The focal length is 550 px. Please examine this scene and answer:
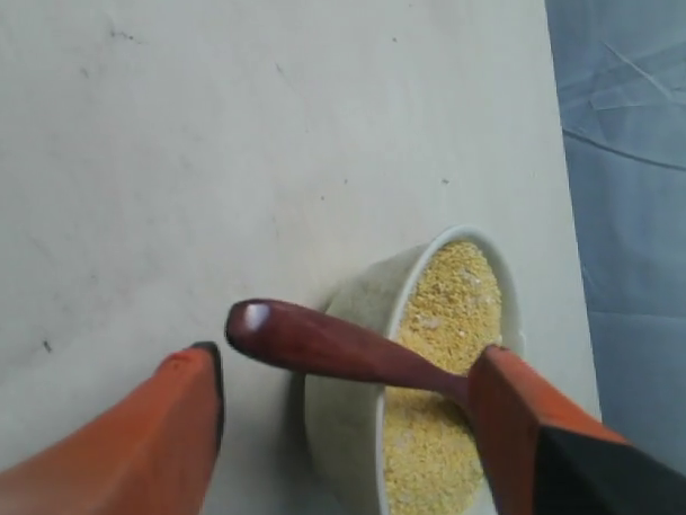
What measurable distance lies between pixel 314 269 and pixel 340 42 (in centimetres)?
9.7

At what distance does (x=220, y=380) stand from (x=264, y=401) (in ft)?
0.284

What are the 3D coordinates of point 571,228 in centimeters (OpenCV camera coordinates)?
(21.2, -2.7, 51.4)

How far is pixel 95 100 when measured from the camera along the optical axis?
148 mm

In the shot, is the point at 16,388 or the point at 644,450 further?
the point at 644,450

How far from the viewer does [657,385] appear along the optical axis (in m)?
0.670

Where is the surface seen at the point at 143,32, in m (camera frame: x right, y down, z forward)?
(-0.057, -0.065, 0.159)

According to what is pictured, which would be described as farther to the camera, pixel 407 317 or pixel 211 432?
pixel 407 317

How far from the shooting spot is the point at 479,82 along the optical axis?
0.344 metres

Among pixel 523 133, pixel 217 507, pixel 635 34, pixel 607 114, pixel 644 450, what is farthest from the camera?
pixel 644 450

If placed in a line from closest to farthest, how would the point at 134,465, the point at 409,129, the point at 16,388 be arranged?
the point at 134,465 < the point at 16,388 < the point at 409,129

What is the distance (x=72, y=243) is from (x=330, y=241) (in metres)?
0.105

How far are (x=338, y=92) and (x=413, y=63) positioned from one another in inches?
2.72

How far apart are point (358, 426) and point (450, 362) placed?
7.0cm

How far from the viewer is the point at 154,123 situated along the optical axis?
0.162 m

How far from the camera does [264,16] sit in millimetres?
196

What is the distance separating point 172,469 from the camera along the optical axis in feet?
0.300

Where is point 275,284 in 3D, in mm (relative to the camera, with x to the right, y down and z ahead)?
(-25, 10, 202)

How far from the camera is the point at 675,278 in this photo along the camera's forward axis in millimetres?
608

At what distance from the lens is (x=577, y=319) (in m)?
0.529

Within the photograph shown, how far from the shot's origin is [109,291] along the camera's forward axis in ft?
0.499

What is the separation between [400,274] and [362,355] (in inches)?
1.76

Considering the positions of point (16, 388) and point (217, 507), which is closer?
point (16, 388)
